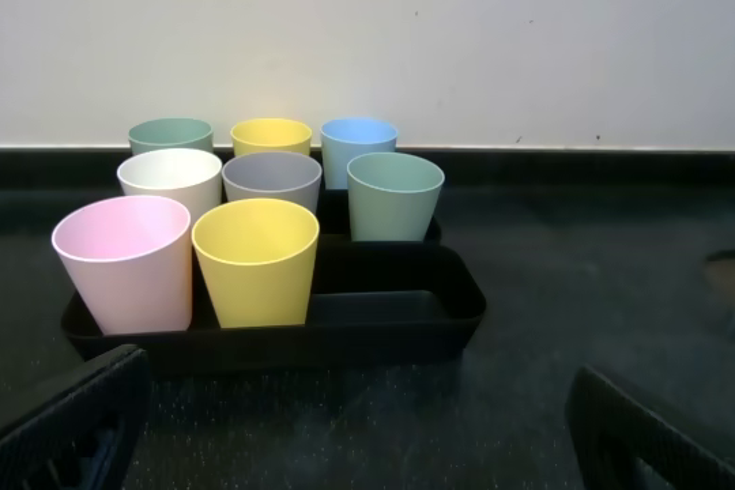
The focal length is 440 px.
Along the approach axis only, how far from the fingertips to the black tray @ (x=395, y=300)? Report lengths in millimetres.

218 millimeters

Along the approach axis only, how far from the fingertips to the pink cup @ (x=120, y=240)? Report lengths in millimetres.

176 millimeters

Along the approach axis only, how far from the fingertips to the yellow cup @ (x=256, y=233)? Report lengths in millimetres.

195 millimeters

If I wanted my jaws lined up with the black tray @ (x=395, y=300), how far would I slide sideways? Report lengths in millimetres.

right by 31 millimeters

How far do the fingertips need to slide left or right to match up with the yellow cup @ (x=256, y=233)? Report lengths in millimetres.

left by 66 millimeters

